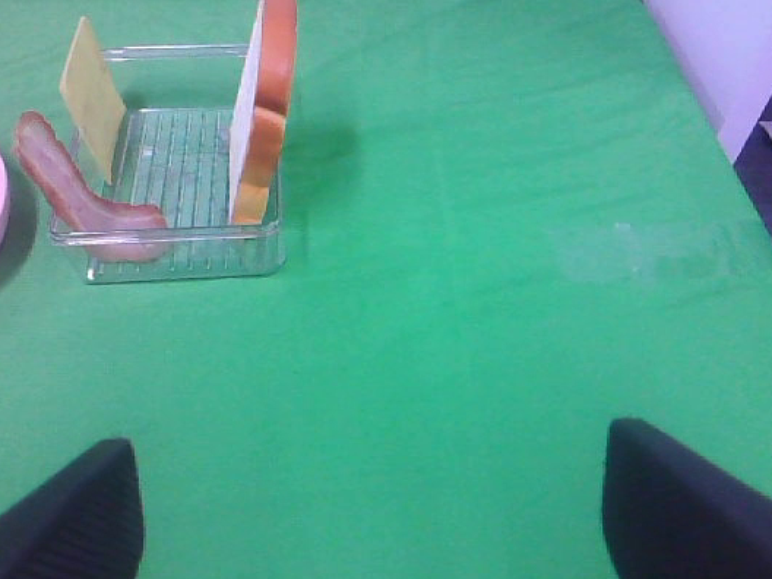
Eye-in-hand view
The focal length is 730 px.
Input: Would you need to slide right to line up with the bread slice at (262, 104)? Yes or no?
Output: No.
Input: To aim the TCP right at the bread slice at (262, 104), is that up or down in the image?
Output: Up.
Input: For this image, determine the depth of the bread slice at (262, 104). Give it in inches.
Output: 15.8 inches.
